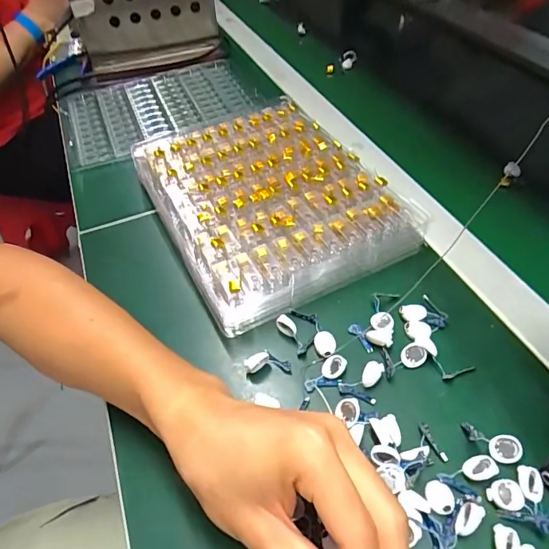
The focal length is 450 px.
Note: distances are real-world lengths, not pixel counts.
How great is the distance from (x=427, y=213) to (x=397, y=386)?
0.498ft

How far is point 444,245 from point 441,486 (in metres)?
0.197

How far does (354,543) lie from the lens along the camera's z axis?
18.9cm

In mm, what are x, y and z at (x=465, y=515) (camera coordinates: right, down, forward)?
(107, 135, 251)

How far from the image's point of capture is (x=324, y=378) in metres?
0.319

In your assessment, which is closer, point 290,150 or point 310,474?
point 310,474

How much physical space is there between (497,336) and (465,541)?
0.150m

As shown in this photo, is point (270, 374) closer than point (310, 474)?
No

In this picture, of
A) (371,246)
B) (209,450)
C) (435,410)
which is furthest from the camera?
(371,246)

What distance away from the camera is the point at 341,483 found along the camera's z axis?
0.639ft

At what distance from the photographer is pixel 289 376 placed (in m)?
0.329

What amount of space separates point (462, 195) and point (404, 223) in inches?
24.74

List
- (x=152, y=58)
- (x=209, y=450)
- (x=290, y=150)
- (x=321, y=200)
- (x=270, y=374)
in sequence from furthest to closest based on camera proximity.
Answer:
(x=152, y=58) → (x=290, y=150) → (x=321, y=200) → (x=270, y=374) → (x=209, y=450)

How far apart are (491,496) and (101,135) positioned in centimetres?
56.4

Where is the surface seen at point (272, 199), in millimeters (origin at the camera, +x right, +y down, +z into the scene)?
(-2, -69, 408)

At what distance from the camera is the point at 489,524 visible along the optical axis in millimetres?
250

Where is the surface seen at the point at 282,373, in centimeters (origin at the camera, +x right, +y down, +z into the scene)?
(0.6, 7.3, 33.4)

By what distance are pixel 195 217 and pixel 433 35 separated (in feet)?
2.819

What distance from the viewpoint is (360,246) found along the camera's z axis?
37.2cm

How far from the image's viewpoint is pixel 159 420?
261 millimetres

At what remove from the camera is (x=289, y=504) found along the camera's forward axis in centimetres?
21.6

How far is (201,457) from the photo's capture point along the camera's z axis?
0.793 feet
